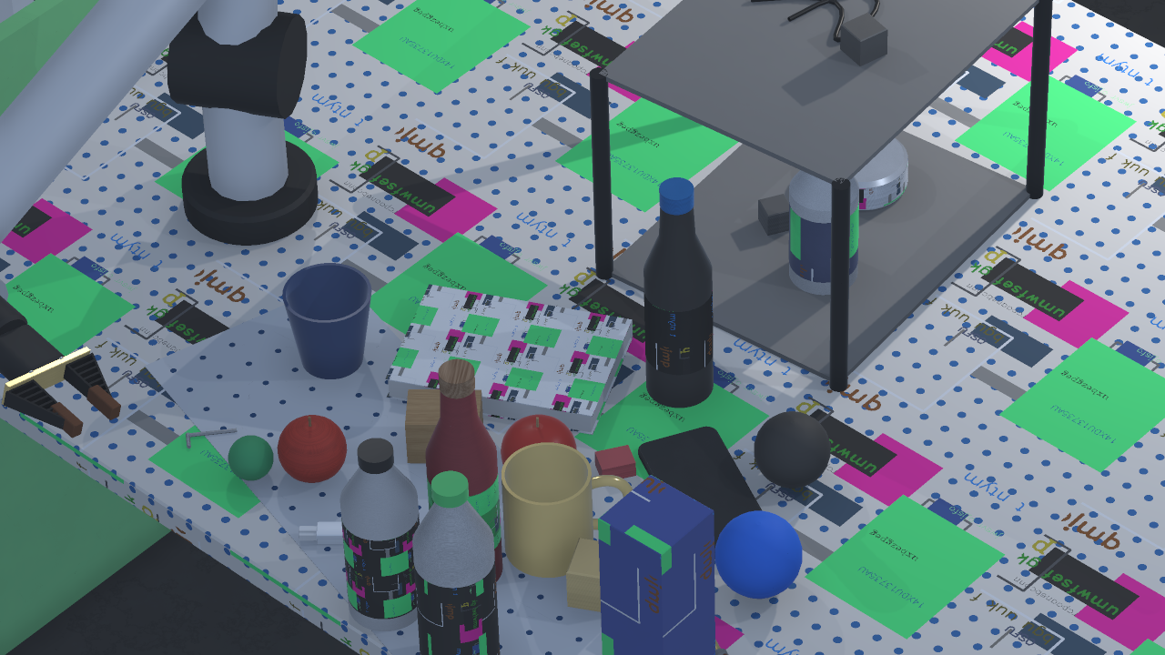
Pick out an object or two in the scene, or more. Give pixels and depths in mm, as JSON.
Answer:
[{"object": "cube", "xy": [774, 214], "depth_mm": 4517}]

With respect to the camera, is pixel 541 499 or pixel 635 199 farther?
pixel 635 199

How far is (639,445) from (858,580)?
25.3 cm

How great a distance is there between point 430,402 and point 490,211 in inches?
12.38

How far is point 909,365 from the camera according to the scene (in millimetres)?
4407

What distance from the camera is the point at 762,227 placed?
4541 millimetres

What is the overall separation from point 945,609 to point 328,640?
102.7 centimetres

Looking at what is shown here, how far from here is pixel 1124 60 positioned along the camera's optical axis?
4715mm

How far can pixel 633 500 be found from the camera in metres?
3.992

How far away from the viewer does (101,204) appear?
4598 millimetres

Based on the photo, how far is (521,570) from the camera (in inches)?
166.43

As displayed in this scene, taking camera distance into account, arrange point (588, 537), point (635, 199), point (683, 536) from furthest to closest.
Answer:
point (635, 199)
point (588, 537)
point (683, 536)

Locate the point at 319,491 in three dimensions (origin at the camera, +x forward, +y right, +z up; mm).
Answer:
(4306, -229, -143)

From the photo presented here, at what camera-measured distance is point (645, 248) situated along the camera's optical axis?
4524 mm

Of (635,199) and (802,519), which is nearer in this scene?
(802,519)

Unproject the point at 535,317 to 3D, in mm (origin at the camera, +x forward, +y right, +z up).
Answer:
(4431, -42, 9)

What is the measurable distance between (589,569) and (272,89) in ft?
1.863

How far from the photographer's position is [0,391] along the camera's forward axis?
14.475ft
